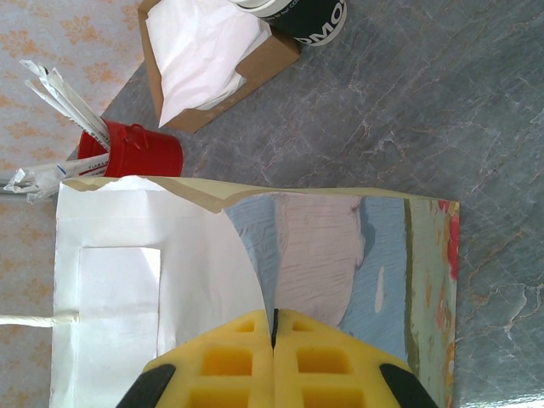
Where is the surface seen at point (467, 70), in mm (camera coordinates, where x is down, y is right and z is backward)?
(-115, 169, -290)

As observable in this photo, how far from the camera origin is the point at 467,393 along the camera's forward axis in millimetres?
280

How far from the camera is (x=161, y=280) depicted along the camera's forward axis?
0.131 m

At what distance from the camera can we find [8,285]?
2.412ft

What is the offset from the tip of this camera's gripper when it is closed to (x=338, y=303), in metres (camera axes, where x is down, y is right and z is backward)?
(0.004, 0.024, -0.032)

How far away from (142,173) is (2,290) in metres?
0.538

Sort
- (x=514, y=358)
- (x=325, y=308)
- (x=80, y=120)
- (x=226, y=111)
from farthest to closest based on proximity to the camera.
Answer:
1. (x=226, y=111)
2. (x=80, y=120)
3. (x=514, y=358)
4. (x=325, y=308)

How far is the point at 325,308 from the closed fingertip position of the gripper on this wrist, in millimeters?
31

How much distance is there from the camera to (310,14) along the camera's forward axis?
1.037 ft

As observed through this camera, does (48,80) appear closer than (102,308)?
No

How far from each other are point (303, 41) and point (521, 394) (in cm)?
38.0

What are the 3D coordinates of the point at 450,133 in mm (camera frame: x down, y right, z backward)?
(-60, 157, -295)

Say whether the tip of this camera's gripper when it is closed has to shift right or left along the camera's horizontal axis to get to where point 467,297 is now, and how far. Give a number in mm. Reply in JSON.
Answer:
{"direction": "right", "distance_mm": 164}

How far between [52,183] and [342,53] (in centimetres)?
33.9

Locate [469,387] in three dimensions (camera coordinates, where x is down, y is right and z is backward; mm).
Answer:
(158, 165, -279)

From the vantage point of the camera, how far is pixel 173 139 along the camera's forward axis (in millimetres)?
516

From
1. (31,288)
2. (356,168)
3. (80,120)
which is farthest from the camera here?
(31,288)

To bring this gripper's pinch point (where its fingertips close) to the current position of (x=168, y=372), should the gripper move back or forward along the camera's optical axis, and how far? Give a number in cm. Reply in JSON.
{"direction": "back", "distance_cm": 3.3}

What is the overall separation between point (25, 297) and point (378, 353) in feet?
3.016

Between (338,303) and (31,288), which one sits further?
(31,288)

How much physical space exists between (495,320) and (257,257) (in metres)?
0.269

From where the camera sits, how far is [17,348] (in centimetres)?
69.6

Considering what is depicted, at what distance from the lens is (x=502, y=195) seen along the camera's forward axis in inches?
10.65

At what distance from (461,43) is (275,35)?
0.179 m

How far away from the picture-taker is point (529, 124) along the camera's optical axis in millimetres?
262

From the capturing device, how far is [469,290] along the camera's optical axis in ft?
0.924
